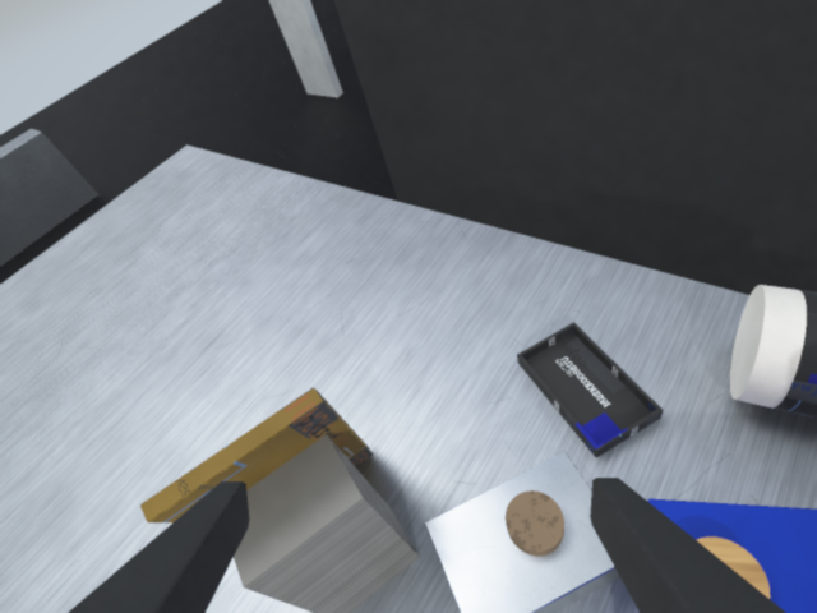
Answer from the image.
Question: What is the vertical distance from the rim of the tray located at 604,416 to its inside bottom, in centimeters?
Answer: 0.8

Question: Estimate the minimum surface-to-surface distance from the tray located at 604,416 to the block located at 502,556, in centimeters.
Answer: 2.0

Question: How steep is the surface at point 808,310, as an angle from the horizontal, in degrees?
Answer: 3

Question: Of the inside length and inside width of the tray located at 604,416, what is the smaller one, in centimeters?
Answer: 3.7

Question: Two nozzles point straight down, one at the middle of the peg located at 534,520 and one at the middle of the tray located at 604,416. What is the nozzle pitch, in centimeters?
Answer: 8.9

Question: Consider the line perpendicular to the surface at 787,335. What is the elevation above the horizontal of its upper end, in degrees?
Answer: 65

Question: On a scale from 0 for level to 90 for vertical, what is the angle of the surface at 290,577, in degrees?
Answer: 90

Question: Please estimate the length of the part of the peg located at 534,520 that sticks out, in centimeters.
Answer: 0.8

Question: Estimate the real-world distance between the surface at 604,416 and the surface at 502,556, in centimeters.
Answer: 10.0

